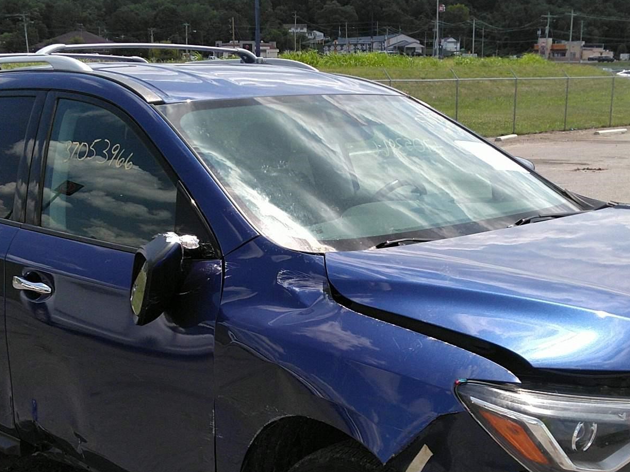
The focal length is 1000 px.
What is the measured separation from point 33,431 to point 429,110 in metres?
2.24

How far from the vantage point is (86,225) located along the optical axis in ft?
12.2

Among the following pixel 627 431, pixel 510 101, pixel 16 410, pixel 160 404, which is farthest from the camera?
pixel 510 101

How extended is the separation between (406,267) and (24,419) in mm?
1901

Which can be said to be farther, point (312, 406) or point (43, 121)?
point (43, 121)

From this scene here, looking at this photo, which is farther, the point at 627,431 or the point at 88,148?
the point at 88,148

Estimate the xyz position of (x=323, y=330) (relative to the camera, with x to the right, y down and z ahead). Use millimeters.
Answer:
(23, 268, 2829)

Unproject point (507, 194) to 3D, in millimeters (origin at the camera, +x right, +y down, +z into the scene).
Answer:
(763, -160, 4016)

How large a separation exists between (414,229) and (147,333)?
978 mm

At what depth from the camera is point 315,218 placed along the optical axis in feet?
11.1

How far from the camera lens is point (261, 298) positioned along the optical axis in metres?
3.04

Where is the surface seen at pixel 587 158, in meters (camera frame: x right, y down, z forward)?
(6.08, -1.72, 22.70)

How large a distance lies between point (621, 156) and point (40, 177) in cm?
2087

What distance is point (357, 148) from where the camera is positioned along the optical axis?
3870mm

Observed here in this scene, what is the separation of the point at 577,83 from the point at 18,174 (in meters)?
48.1

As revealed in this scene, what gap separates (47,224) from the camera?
153 inches

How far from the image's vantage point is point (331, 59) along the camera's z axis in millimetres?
51571

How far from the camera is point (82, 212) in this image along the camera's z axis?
12.3 feet

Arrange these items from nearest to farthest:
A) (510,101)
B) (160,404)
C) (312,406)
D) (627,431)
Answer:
(627,431) < (312,406) < (160,404) < (510,101)

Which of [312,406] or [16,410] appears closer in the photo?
[312,406]

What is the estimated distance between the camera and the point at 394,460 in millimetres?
2555

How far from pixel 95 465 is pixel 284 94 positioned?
1618 mm

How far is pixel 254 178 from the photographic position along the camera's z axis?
11.3 ft
